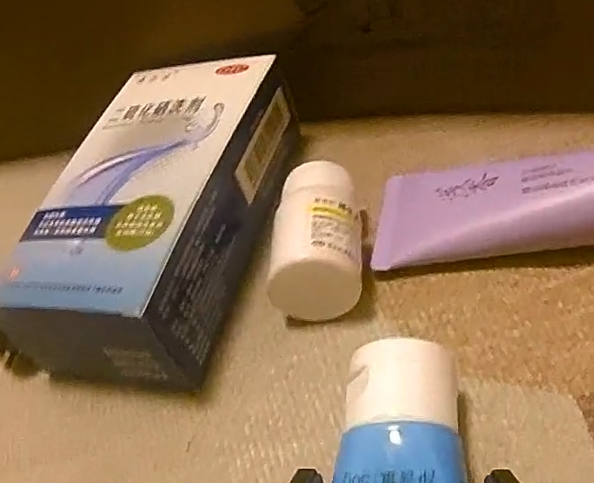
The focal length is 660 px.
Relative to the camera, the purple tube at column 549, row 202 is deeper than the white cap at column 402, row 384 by 4.9 centimeters.
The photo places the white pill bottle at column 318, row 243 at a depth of 18.9 centimeters.
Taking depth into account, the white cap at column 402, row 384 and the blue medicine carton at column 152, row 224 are 9.1 centimeters apart.
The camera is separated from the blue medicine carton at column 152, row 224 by 19.2 centimeters.
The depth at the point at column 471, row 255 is 19.9 centimeters.
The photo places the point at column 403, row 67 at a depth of 24.4 centimeters.
